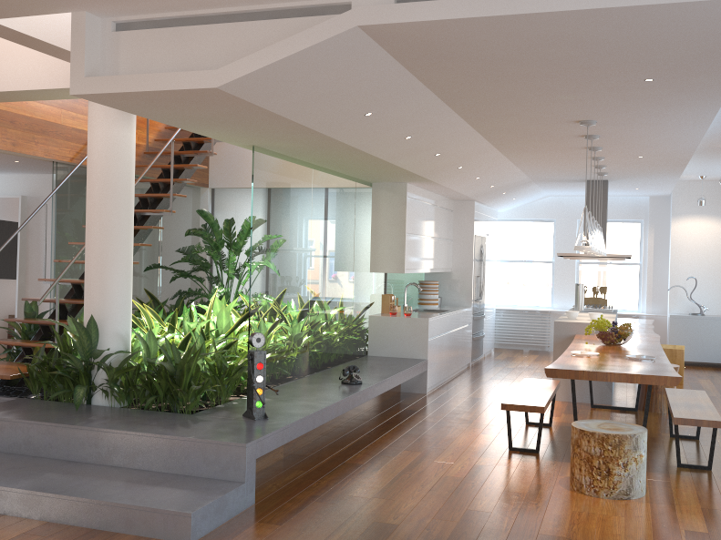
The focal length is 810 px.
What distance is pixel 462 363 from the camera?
10511 mm

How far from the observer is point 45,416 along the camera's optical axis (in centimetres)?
515

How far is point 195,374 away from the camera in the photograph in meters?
5.55

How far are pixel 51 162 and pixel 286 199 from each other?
3.13m

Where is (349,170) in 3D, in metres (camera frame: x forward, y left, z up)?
(7.69, 0.10, 0.95)

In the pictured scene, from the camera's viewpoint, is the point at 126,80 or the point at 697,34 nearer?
the point at 697,34

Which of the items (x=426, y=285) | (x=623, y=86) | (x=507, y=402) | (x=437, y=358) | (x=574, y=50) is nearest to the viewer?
(x=574, y=50)

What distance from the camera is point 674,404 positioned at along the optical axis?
20.1 feet

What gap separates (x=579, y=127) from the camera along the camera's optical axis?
649 centimetres

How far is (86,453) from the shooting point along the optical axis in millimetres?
4883

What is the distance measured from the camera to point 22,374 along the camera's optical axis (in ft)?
19.0

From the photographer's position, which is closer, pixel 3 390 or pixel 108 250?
pixel 108 250

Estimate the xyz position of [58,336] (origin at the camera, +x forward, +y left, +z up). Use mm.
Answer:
(5807, 2173, -479)

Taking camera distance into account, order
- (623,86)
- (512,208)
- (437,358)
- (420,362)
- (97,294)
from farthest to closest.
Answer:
(512,208), (437,358), (420,362), (97,294), (623,86)

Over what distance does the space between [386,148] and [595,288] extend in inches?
221

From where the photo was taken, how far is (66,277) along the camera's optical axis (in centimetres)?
778

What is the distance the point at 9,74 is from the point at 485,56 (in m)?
3.53

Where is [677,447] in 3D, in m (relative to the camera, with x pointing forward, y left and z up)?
(5.78, -2.26, -1.27)

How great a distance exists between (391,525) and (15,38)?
3607 millimetres

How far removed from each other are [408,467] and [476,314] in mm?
5880

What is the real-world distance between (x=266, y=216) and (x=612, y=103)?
2.68 metres

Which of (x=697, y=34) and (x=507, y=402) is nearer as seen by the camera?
(x=697, y=34)

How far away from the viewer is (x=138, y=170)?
8.65 metres
